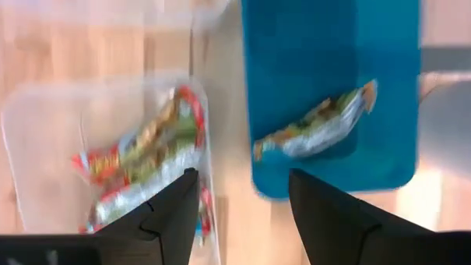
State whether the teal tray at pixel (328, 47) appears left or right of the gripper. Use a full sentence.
Compared with the jaws, the teal tray at pixel (328, 47) is off to the right.

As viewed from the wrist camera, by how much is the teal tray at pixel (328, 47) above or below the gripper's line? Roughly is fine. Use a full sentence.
In the tool frame, the up-or-down offset from the tool line to the teal tray at pixel (328, 47) is 5 cm up.

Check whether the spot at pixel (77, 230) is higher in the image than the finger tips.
No.

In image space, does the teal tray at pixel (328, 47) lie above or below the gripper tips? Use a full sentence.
The teal tray at pixel (328, 47) appears above the gripper tips in the shot.

